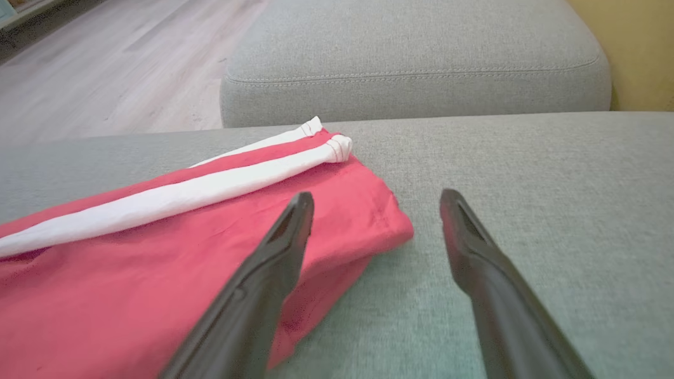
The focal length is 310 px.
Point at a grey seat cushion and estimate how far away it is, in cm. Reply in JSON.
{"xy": [415, 27], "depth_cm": 42.8}
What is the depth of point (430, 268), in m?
0.167
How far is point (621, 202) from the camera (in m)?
0.189
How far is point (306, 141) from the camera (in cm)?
22.7
